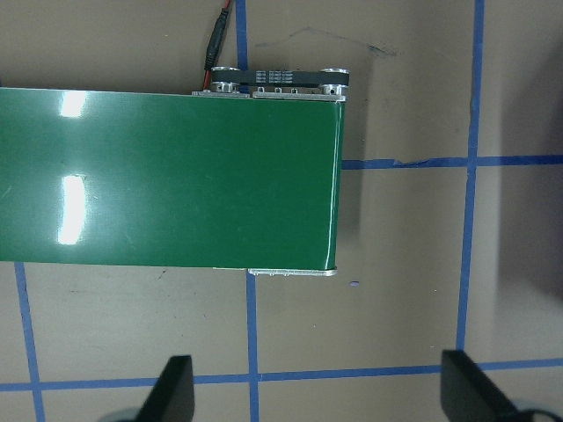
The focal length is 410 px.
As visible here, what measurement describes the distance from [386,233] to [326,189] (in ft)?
0.39

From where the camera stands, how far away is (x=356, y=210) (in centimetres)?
43.9

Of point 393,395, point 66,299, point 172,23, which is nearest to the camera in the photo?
point 172,23

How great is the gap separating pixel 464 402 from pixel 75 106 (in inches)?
13.80

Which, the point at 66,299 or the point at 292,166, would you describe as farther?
the point at 66,299

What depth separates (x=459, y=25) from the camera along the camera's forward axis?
1.346ft

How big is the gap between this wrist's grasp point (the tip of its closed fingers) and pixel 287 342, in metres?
0.32

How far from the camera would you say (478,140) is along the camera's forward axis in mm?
432

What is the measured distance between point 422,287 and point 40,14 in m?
0.48

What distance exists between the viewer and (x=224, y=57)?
40.4cm

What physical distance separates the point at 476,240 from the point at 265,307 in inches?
9.70

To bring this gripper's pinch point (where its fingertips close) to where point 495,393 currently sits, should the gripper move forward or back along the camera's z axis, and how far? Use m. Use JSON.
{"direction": "back", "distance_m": 0.046}

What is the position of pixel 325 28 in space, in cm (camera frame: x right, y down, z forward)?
(3.8, -17.9, 40.4)

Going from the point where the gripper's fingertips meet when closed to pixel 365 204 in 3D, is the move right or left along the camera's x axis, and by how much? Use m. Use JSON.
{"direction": "right", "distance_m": 0.074}

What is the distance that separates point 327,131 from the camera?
35.4 cm

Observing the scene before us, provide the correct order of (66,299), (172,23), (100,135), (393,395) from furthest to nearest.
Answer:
(393,395)
(66,299)
(172,23)
(100,135)

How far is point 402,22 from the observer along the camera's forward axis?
0.41 m

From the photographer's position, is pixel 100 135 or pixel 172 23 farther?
pixel 172 23

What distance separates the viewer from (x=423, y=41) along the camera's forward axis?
411 mm

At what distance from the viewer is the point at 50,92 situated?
34.0cm

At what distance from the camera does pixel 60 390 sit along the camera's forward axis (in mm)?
459

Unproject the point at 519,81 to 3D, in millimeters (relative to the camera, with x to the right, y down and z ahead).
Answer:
(243, -133, 423)

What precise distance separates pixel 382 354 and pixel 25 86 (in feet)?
1.56

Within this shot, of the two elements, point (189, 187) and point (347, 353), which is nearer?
point (189, 187)

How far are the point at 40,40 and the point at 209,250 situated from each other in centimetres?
26.4

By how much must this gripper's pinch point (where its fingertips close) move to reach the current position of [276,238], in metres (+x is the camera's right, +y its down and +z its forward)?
(-0.020, -0.033, 0.207)

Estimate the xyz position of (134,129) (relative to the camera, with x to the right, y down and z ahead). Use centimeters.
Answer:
(-13.1, -6.7, 34.8)
